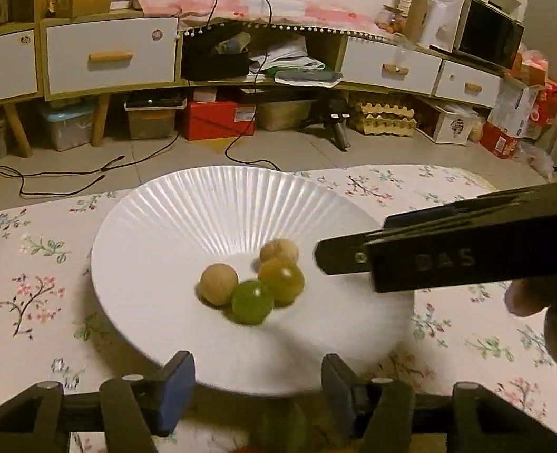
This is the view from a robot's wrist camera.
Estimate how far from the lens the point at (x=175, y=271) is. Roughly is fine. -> 26 centimeters.
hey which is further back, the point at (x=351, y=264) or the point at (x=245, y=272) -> The point at (x=245, y=272).
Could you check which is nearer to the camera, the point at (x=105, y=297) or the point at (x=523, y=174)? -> The point at (x=105, y=297).
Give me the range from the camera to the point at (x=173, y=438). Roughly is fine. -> 18 centimeters.
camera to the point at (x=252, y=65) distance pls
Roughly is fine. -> 115 centimeters.
